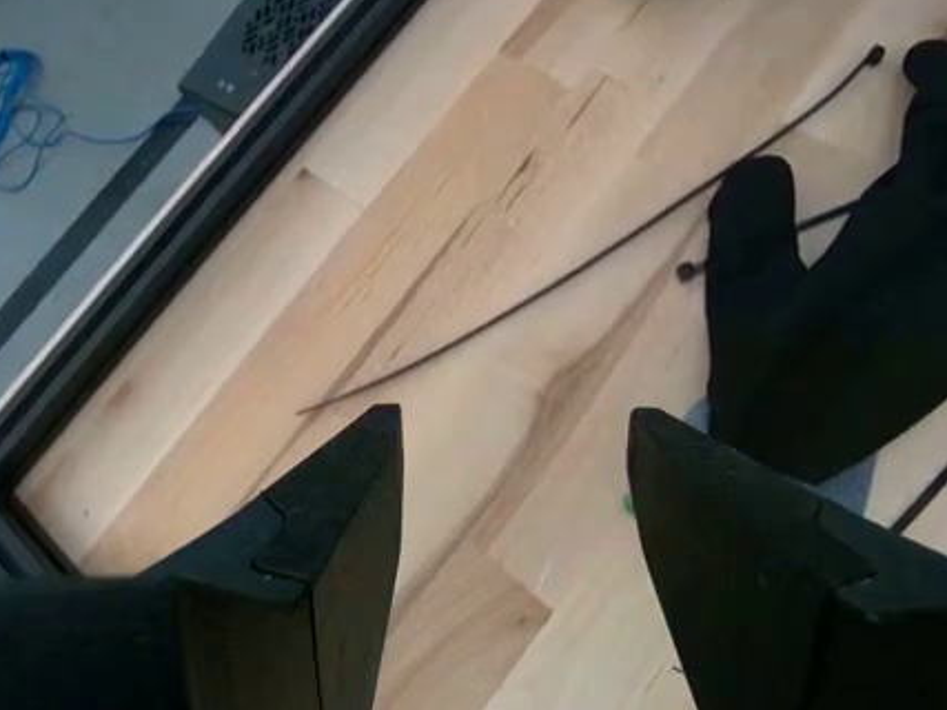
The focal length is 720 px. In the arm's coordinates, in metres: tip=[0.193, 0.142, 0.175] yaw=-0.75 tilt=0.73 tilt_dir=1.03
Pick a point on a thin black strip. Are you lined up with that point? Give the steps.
Thin black strip: at (593, 260)
Where the gripper would land, going straight down: (575, 538)
Gap right in the picture: about 0.015 m
Gap up in the picture: about 0.113 m
Picture right, in the arm's axes = (cos(yaw), sin(yaw)) = (cos(-0.75), sin(-0.75)) = (0.732, -0.682)
Picture up, in the arm's axes = (-sin(yaw), cos(yaw)) = (0.682, 0.732)
Move = gap right * picture right + gap up * picture up = 0.015 * (0.732, -0.682) + 0.113 * (0.682, 0.732) = (0.088, 0.072) m
Target = tip + move = (0.193, 0.142) + (0.088, 0.072) = (0.281, 0.214) m
Distance to move = sqrt(0.088^2 + 0.072^2) = 0.114 m
Lined up (within 0.02 m)? 0.114 >= 0.02, so no
